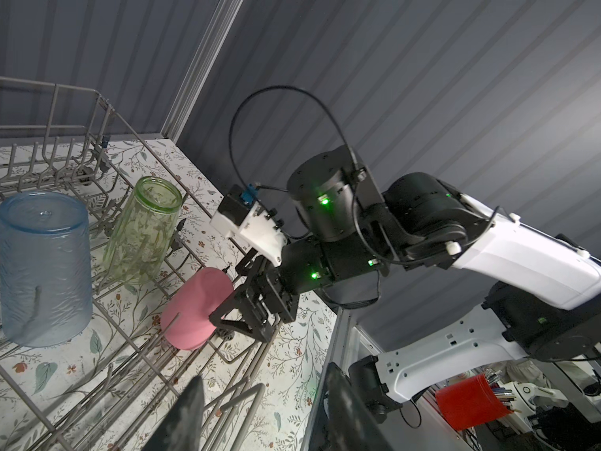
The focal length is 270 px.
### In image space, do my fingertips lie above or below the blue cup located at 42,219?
In the 2D image, the fingertips are below the blue cup located at 42,219.

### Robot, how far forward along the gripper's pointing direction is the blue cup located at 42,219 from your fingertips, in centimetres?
Looks like 16 cm.

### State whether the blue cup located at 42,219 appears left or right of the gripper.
Should be left.

